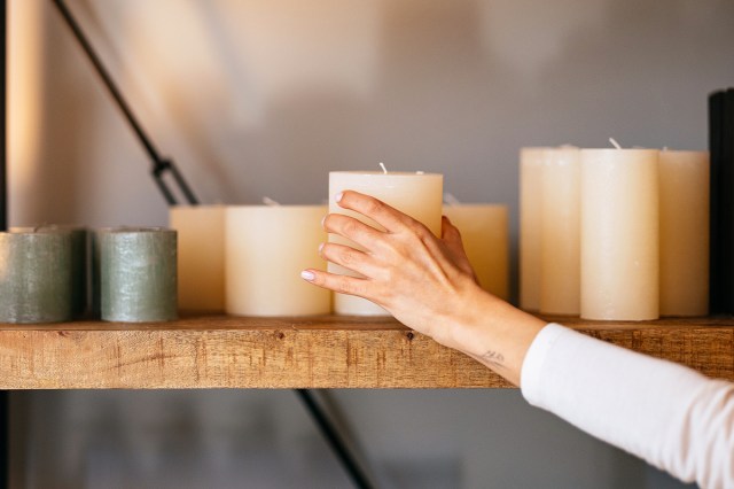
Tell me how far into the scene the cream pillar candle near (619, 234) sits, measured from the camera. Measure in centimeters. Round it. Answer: Around 122cm
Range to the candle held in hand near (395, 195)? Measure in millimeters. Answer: Around 1181mm
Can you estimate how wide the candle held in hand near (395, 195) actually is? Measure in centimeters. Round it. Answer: Around 11cm
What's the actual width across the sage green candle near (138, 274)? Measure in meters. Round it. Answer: Around 0.07m
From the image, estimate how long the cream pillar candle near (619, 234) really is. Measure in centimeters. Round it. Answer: Around 15cm
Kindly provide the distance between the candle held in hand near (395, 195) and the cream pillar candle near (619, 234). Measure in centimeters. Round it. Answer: Around 21cm
